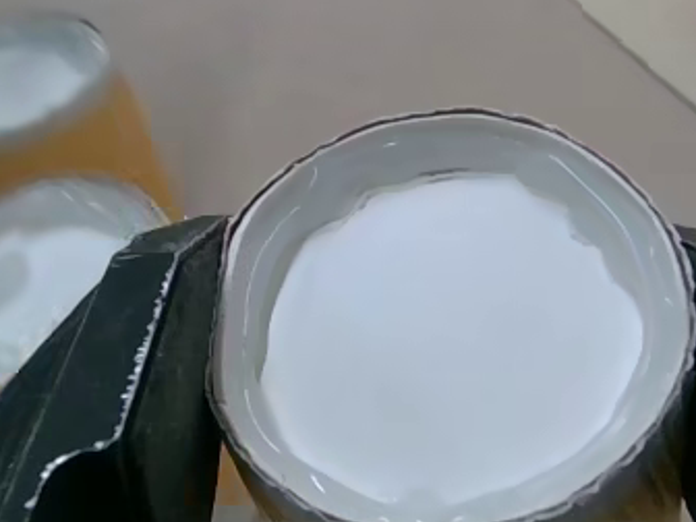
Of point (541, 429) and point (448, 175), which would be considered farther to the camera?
point (448, 175)

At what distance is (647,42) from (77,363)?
32.6cm

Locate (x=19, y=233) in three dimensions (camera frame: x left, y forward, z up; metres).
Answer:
(0.068, 0.170, 0.006)

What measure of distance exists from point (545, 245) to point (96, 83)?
0.494 feet

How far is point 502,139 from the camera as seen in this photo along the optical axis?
0.095 m

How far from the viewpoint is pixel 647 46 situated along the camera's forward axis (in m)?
0.338

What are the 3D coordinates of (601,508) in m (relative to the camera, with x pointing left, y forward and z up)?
(-0.022, 0.072, -0.022)

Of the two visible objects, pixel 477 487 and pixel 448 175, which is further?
pixel 448 175

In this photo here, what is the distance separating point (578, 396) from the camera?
0.077 metres

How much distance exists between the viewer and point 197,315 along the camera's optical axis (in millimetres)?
83

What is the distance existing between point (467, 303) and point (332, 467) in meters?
0.022

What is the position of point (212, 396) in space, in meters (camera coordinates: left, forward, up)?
(0.013, 0.083, -0.013)

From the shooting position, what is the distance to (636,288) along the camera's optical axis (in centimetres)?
8.1

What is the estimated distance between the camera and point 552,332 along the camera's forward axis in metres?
0.082

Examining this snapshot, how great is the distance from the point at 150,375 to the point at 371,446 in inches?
0.92

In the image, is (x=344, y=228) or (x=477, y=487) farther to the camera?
(x=344, y=228)

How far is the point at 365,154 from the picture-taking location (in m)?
0.097

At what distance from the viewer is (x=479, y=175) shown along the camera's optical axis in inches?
3.77

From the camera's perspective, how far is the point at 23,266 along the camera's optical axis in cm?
16.5

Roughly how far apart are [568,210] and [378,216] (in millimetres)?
22
